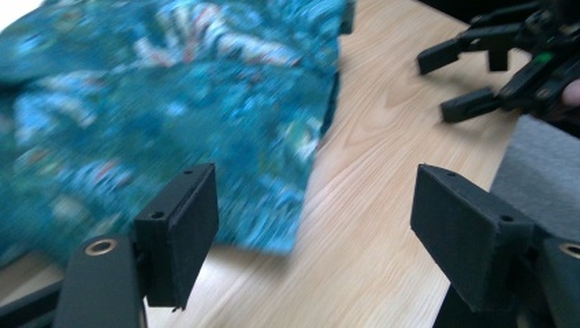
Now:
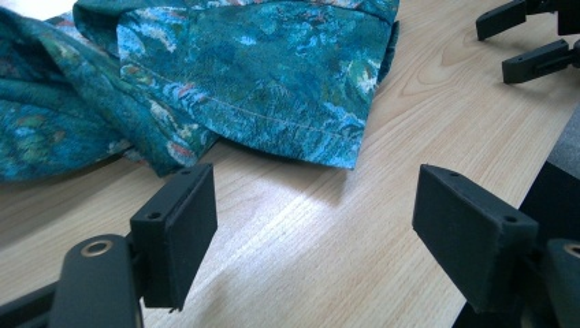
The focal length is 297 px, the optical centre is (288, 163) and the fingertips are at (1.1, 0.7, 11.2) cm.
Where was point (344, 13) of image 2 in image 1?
[283, 70]
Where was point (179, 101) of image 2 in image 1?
[96, 189]
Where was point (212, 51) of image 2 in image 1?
[136, 123]
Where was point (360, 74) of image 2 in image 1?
[299, 139]
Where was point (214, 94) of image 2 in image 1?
[138, 174]
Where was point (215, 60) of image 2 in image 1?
[139, 134]
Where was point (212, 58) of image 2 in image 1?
[136, 130]
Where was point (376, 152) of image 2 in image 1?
[319, 218]
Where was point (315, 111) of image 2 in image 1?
[251, 187]
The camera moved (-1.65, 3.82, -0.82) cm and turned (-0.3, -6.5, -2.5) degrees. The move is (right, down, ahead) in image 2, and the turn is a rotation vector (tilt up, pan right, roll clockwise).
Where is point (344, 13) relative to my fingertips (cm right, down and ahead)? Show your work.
Same point in image 1: (283, 70)
Lens distortion: small
Without the rotation = (283, 70) rotated by (0.3, 6.5, 2.5) degrees = (321, 68)
Disparity in y = 68 - 13 = 55 px
Pixels from centre = 68 - 163 = -95 px
Depth = (focal length * move down - pixels from centre * move ahead) / disparity = (297 * 3.82 - (-95) * (-0.82)) / 55 = (1134.54 - 77.9) / 55 = 1056.64 / 55 = 19.2 cm
Right of the camera ~ 3.7 cm
Down from the camera ~ -9.9 cm
Offset = (right, down, depth) - fingertips = (3.7, -9.9, 19.2) - (1.1, 0.7, 11.2) = (2.6, -10.6, 8.0) cm
If I closed now, would that point be between the fingertips? no
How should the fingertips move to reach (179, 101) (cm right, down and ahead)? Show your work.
Same point in image 1: (96, 189)
Lens distortion: small
Without the rotation = (96, 189) rotated by (0.3, 6.5, 2.5) degrees = (140, 179)
Disparity in y = 179 - 101 = 78 px
Pixels from centre = 179 - 163 = 16 px
Depth = (focal length * move down - pixels from centre * move ahead) / disparity = (297 * 3.82 - 16 * (-0.82)) / 78 = (1134.54 - (-13.12)) / 78 = 1147.66 / 78 = 14.7 cm
Right of the camera = (x - centre x) * depth / focal length = (179 - 288) * 14.7 / 297 = -5.4 cm
Down from the camera = (y - centre y) * depth / focal length = (101 - 163) * 14.7 / 297 = -3.1 cm
Offset = (right, down, depth) - fingertips = (-5.4, -3.1, 14.7) - (1.1, 0.7, 11.2) = (-6.5, -3.8, 3.5) cm
If I closed now, would that point be between the fingertips? no
